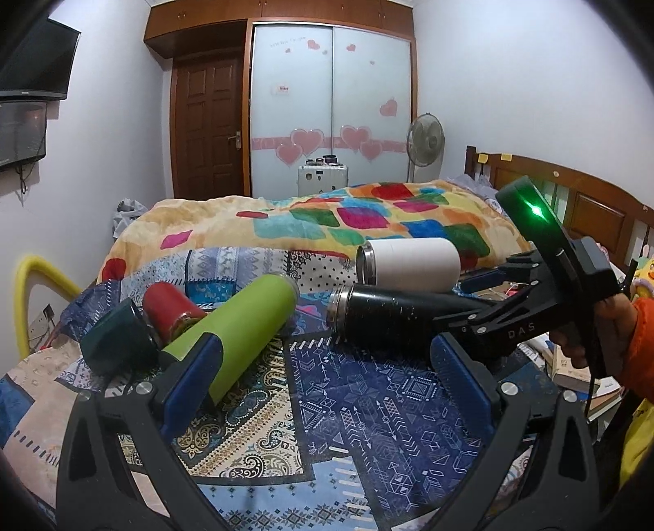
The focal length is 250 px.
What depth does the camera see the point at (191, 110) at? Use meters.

2.024 m or so.

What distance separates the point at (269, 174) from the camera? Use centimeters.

I'd estimate 201.1 cm.

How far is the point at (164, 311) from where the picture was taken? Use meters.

Maybe 0.227 m.

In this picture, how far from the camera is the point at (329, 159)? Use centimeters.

About 183.8 cm.

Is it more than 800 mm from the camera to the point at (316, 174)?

Yes.

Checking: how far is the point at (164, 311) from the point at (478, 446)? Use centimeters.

It comes to 32.7 cm.

